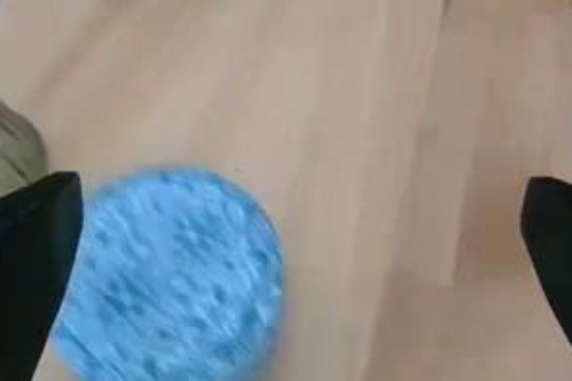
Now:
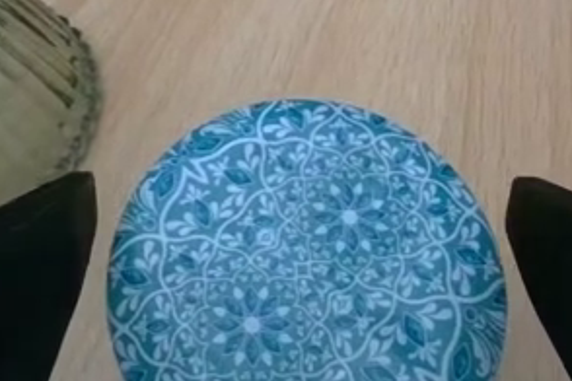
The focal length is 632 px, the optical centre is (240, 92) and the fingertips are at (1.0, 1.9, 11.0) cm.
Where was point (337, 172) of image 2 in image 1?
[189, 211]
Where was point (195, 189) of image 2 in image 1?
[100, 222]
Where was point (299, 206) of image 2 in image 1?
[163, 232]
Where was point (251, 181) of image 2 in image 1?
[135, 217]
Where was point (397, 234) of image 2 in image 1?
[220, 245]
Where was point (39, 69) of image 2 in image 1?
[8, 154]
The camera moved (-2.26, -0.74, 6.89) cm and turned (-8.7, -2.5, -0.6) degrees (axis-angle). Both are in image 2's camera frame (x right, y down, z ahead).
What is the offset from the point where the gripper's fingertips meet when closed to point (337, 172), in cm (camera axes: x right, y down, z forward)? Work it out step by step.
In image 1: (189, 211)
Lens distortion: small
Corrected for the turn = (189, 211) rotated by (8.7, 2.5, 0.6) degrees = (217, 113)
Shift in x = 217 - 337 = -120 px
Pixels from centre = 217 - 240 = -23 px
Depth = (focal length · move right - pixels from centre · move ahead) / shift = (632 · (-2.26) - (-23) · 6.89) / (-120) = (-1428.32 - (-158.47)) / (-120) = -1269.85 / (-120) = 10.6 cm
Right of the camera = (x - centre x) · depth / focal length = (337 - 240) · 10.6 / 632 = 1.6 cm
Down from the camera = (y - centre y) · depth / focal length = (172 - 92) · 10.6 / 632 = 1.3 cm
From the fingertips = (right, down, depth) - fingertips = (1.6, 1.3, 10.6) - (1.0, 1.9, 11.0) = (0.6, -0.6, -0.4) cm
Between the fingers? yes
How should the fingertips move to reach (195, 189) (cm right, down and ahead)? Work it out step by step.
In image 1: (100, 222)
Lens distortion: small
Corrected for the turn = (100, 222) rotated by (8.7, 2.5, 0.6) degrees = (130, 122)
Shift in y = 122 - 189 = -67 px
Pixels from centre = 122 - 92 = 30 px
Depth = (focal length · move down - pixels from centre · move ahead) / shift = (632 · (-0.74) - 30 · 6.89) / (-67) = (-467.68 - 206.7) / (-67) = -674.38 / (-67) = 10.1 cm
Right of the camera = (x - centre x) · depth / focal length = (195 - 240) · 10.1 / 632 = -0.7 cm
Down from the camera = (y - centre y) · depth / focal length = (189 - 92) · 10.1 / 632 = 1.6 cm
From the fingertips = (right, down, depth) - fingertips = (-0.7, 1.6, 10.1) - (1.0, 1.9, 11.0) = (-1.7, -0.3, -0.9) cm
Between the fingers? yes
